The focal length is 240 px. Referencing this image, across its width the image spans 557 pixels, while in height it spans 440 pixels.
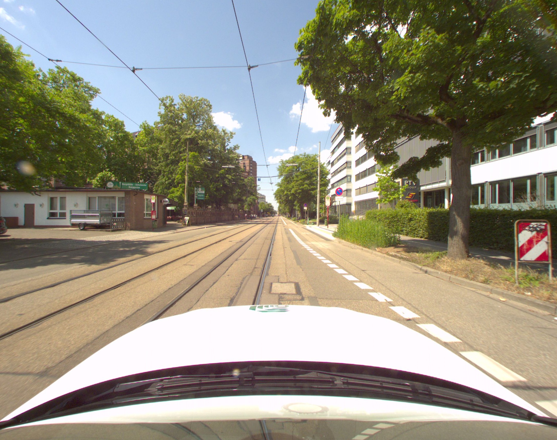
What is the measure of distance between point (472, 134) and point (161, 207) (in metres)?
25.6

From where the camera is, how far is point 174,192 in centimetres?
3480

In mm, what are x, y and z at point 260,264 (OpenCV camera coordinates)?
(-593, 1353, 7562)

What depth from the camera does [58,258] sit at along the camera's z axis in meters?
8.32

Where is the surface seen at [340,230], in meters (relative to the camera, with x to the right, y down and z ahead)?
(3.86, 0.63, 15.60)

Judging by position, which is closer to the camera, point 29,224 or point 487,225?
point 487,225

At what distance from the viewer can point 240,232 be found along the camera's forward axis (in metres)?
21.3

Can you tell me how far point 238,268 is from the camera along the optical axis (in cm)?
709

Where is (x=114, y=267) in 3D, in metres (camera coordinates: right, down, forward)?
(-4.75, 1.35, 6.81)

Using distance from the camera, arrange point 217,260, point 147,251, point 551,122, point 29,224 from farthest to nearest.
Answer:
point 29,224
point 147,251
point 217,260
point 551,122

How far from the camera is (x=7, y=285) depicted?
5.00 metres

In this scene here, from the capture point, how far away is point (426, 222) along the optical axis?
575 inches

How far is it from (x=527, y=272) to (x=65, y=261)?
1335 cm

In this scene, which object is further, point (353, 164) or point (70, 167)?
point (353, 164)

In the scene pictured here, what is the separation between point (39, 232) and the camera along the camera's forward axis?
54.3ft

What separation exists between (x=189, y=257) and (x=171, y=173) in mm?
36382

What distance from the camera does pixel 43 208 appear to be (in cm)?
1991

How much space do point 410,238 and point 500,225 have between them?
566 centimetres

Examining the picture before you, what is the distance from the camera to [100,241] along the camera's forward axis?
43.8 feet

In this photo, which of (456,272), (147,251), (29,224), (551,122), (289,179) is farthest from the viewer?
(289,179)

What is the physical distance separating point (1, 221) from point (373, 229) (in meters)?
19.0

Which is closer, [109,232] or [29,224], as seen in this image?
[109,232]

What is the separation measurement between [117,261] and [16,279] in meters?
2.51
